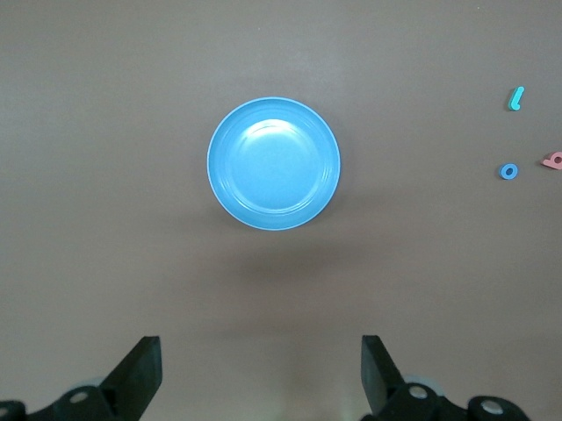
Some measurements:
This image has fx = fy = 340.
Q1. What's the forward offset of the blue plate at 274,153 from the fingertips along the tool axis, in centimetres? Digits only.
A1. 36.4

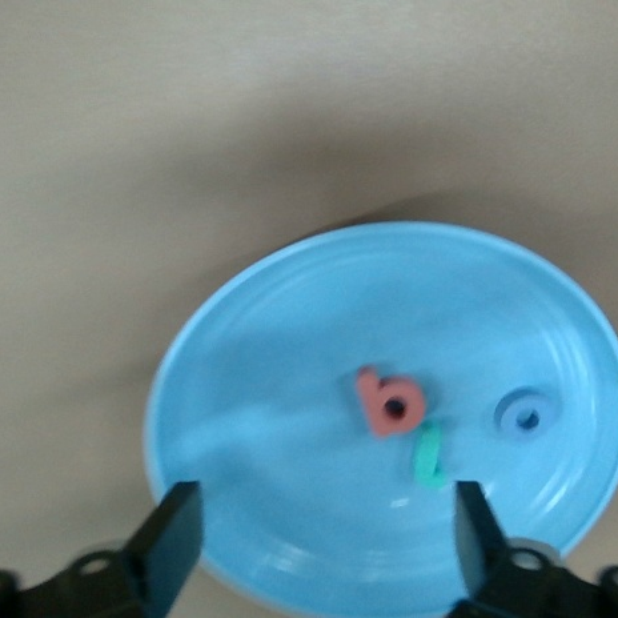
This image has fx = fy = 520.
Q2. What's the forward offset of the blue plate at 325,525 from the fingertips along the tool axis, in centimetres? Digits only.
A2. 7.5

